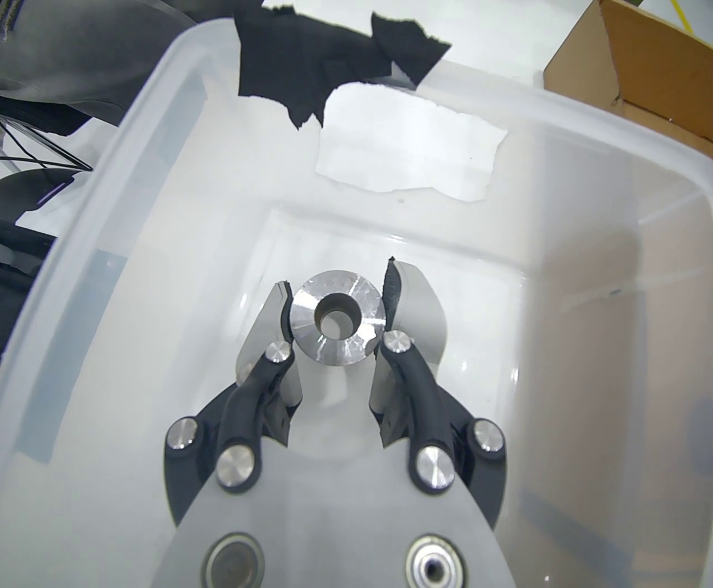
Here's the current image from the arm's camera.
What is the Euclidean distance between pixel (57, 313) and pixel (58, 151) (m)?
0.755
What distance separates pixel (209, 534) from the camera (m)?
0.047
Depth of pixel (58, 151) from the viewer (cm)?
51.7
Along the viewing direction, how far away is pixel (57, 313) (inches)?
2.7
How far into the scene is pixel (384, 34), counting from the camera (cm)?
7.5
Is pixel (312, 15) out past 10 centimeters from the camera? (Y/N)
Y.
